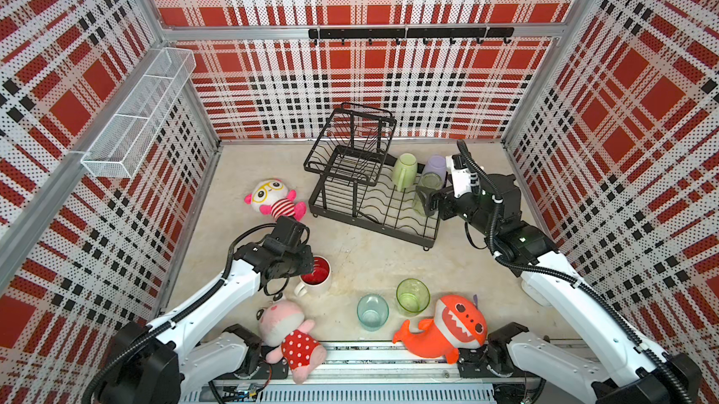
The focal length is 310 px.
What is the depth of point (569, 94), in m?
0.93
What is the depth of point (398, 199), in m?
1.03
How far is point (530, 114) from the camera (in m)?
1.12
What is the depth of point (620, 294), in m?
0.76
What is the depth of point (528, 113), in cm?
111.8
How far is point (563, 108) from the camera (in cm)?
95.7
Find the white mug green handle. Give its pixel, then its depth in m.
(404, 172), 0.991 m
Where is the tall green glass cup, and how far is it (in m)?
(426, 179), 0.916 m
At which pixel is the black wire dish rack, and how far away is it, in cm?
(356, 184), 81.3 cm
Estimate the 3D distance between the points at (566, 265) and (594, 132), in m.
0.53
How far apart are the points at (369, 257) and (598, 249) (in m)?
0.62
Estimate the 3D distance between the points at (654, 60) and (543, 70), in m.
0.34
